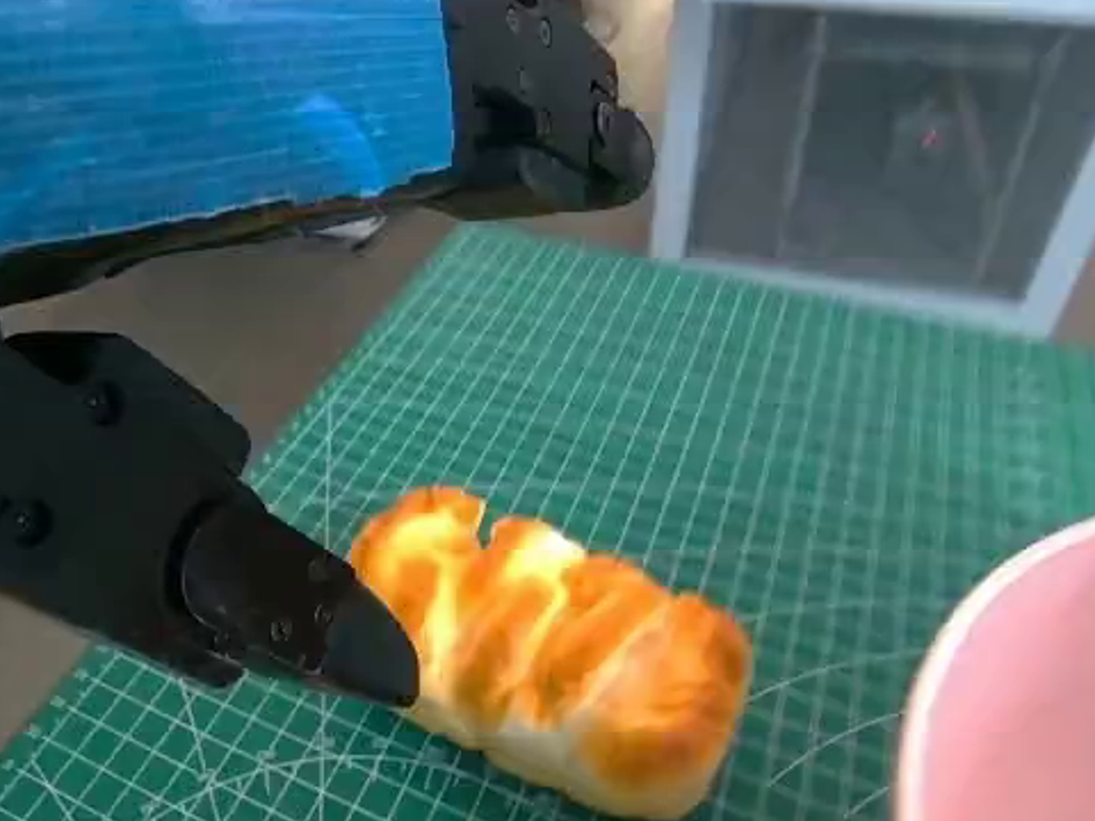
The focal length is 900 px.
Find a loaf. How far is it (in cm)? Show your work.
Position in the image: (594, 683)
Endpoints: (488, 757), (586, 550)
Size in the image = sqrt((586 - 488)^2 + (757 - 550)^2) = 229 px
True size: about 5.8 cm
Distance from the camera = focal length * true size / size in the image = 900 * 5.8 / 229 = 22.8 cm
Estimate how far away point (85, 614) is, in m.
0.08
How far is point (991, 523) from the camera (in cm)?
29.0
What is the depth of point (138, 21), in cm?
6.1
